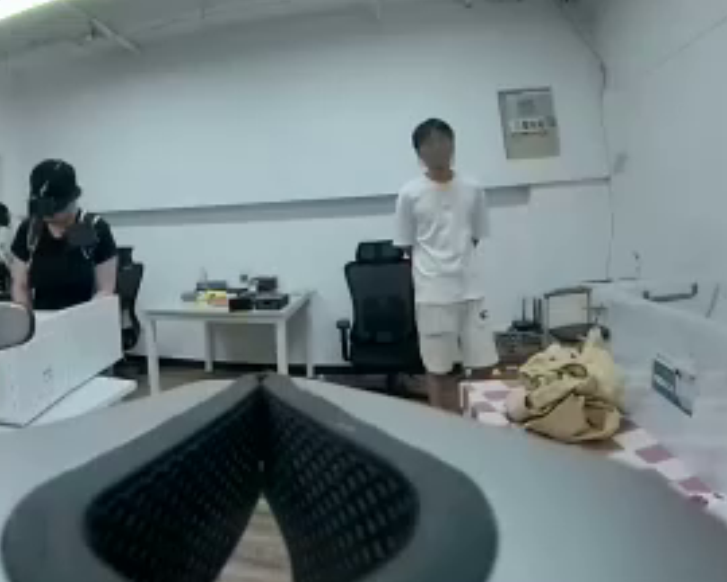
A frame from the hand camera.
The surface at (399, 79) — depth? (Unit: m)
2.94
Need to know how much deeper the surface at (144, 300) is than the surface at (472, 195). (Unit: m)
1.34
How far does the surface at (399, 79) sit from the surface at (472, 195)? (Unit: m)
1.50
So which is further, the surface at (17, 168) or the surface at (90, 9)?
surface at (17, 168)
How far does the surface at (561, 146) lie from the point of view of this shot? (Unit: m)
3.02
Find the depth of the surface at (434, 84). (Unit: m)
2.95
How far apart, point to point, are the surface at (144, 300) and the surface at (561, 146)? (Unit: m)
3.73
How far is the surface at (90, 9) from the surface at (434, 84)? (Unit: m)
3.01
